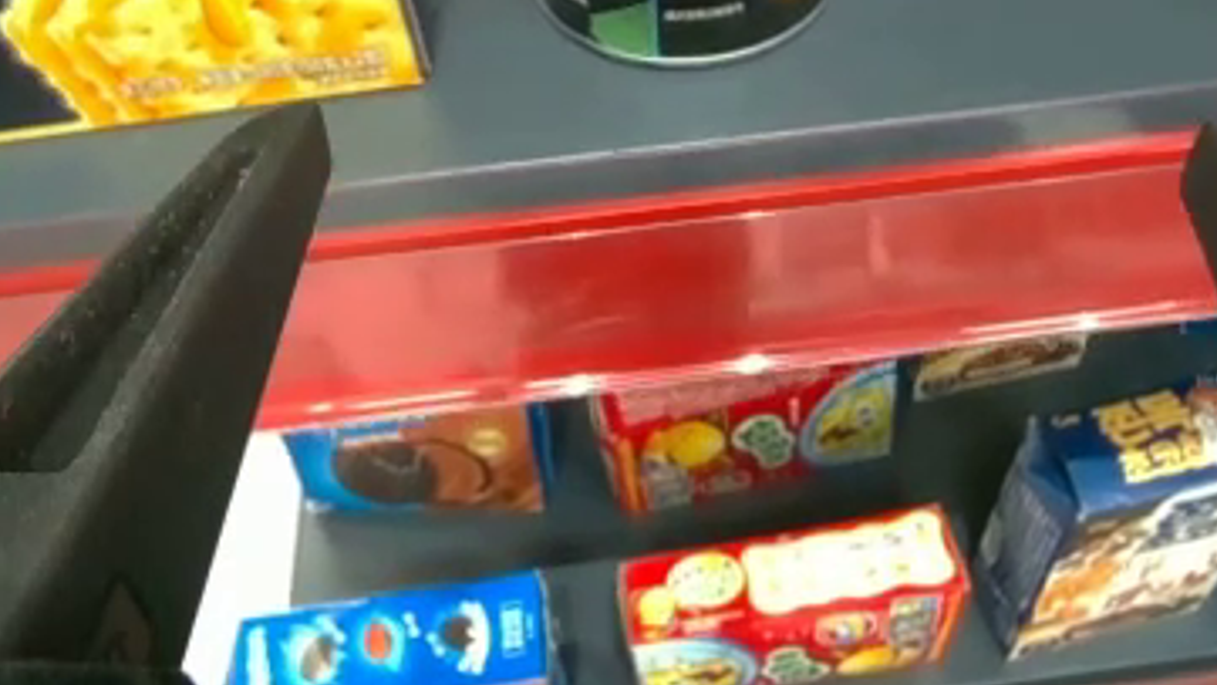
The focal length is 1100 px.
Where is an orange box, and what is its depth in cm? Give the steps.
Pixel: (760, 615)
Edge pixels: (629, 639), (964, 579)
Size in pixels = sqrt((964 - 629)^2 + (639 - 579)^2) = 340 px
Real size: about 14.2 cm
Distance = focal length * real size / size in pixels = 1100 * 14.2 / 340 = 45.9 cm
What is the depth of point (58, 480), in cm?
7.8
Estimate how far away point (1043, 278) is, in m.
0.217
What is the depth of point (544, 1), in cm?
22.9
